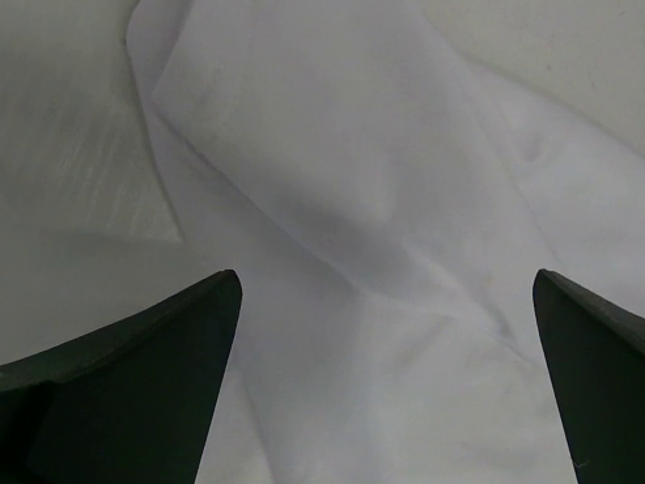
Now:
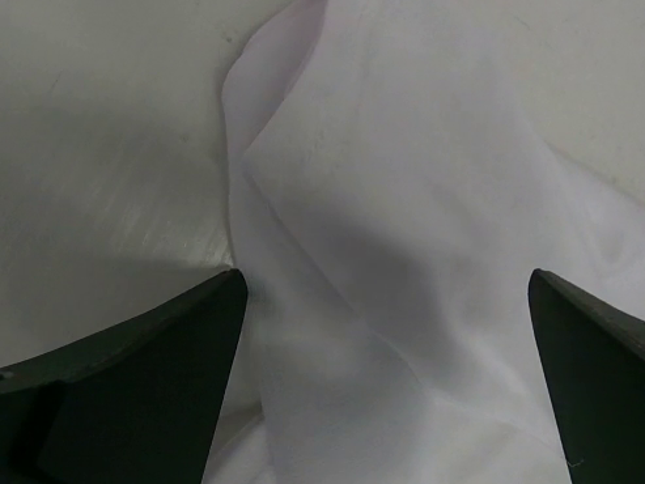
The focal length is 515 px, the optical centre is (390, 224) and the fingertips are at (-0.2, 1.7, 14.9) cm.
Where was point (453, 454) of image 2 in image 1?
[394, 345]
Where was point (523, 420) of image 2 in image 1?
[459, 310]
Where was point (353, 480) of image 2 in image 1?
[307, 372]
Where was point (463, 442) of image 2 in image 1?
[403, 334]
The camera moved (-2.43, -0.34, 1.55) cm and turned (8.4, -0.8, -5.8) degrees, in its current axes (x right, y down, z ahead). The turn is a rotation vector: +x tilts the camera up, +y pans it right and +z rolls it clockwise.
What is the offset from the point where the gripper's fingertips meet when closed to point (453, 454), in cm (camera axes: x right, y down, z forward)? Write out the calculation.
In image 1: (394, 345)
Lens distortion: small
Corrected for the turn = (394, 345) rotated by (-8.4, 0.8, 5.8) degrees = (385, 428)
Shift in x = 385 - 453 = -68 px
Pixels from centre = 385 - 390 = -5 px
Depth = (focal length * move right - pixels from centre * move ahead) / shift = (515 * (-2.43) - (-5) * 1.55) / (-68) = (-1251.45 - (-7.75)) / (-68) = -1243.7 / (-68) = 18.3 cm
Right of the camera = (x - centre x) * depth / focal length = (453 - 390) * 18.3 / 515 = 2.2 cm
Down from the camera = (y - centre y) * depth / focal length = (454 - 224) * 18.3 / 515 = 8.2 cm
From the fingertips = (right, down, depth) - fingertips = (2.2, 8.2, 18.3) - (-0.2, 1.7, 14.9) = (2.4, 6.5, 3.4) cm
Between the fingers? no
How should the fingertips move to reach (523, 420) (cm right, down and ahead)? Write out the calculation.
In image 1: (459, 310)
Lens distortion: small
Corrected for the turn = (459, 310) rotated by (-8.4, 0.8, 5.8) degrees = (456, 398)
Shift in x = 456 - 523 = -67 px
Pixels from centre = 456 - 390 = 66 px
Depth = (focal length * move right - pixels from centre * move ahead) / shift = (515 * (-2.43) - 66 * 1.55) / (-67) = (-1251.45 - 102.3) / (-67) = -1353.75 / (-67) = 20.2 cm
Right of the camera = (x - centre x) * depth / focal length = (523 - 390) * 20.2 / 515 = 5.2 cm
Down from the camera = (y - centre y) * depth / focal length = (420 - 224) * 20.2 / 515 = 7.7 cm
From the fingertips = (right, down, depth) - fingertips = (5.2, 7.7, 20.2) - (-0.2, 1.7, 14.9) = (5.4, 6.0, 5.3) cm
Between the fingers? no
